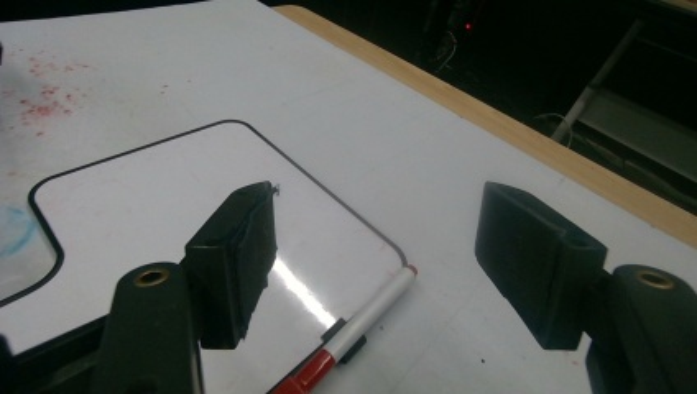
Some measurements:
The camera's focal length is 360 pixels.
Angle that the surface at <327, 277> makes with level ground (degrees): 0
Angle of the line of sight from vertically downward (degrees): 46
